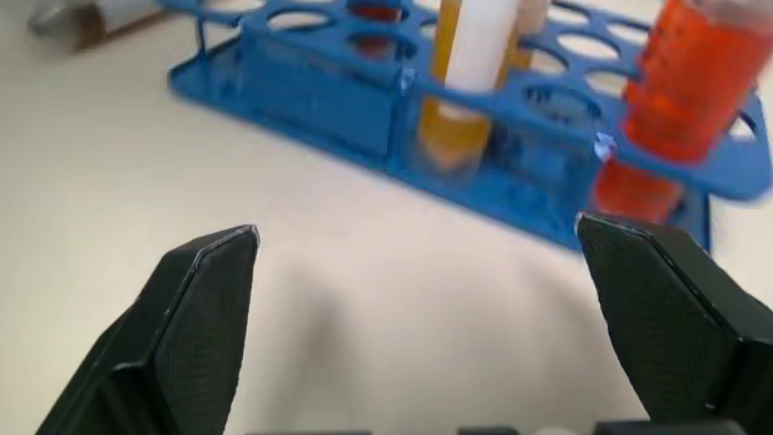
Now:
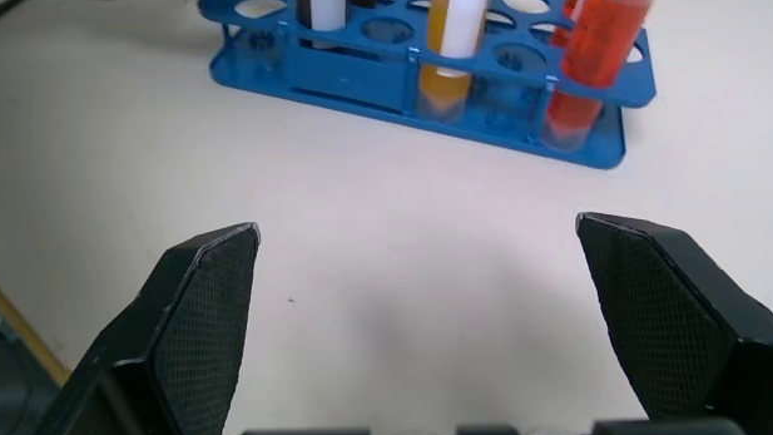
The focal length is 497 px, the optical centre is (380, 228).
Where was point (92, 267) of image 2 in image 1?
out of view
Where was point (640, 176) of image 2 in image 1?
hidden
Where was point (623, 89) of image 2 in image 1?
[718, 171]
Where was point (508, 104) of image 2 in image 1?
[537, 170]
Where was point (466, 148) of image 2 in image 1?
[470, 224]
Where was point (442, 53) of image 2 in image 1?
[448, 81]
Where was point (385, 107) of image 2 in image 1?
[365, 150]
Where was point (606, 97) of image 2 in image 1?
[691, 179]
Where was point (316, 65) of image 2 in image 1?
[279, 82]
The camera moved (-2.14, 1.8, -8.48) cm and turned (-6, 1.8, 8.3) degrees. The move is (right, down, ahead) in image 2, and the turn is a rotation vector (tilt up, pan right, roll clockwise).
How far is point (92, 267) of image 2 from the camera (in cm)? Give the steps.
In image 1: out of view, so can't triangulate
Estimated depth ≈ 20.5 cm
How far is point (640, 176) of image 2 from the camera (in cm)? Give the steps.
In image 1: hidden, so can't triangulate
Estimated depth ≈ 26.5 cm
